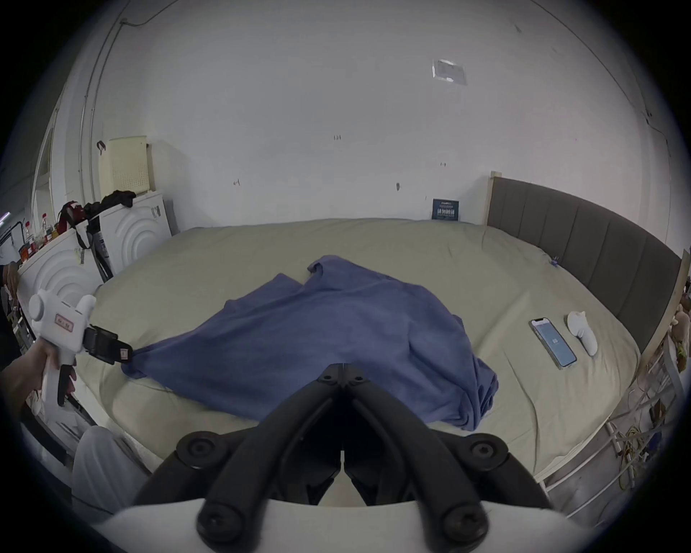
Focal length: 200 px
Compare pixel (183,220) with pixel (326,225): which one is closer to the camera?
=> pixel (326,225)
Compare pixel (328,331) with pixel (474,168): which one is closer to the camera?
=> pixel (328,331)
Compare pixel (355,349) with pixel (292,210): which one is closer to the camera?
=> pixel (355,349)
Please report the distance between the lens and pixel (301,189). (in cm)
=> 108.8 cm
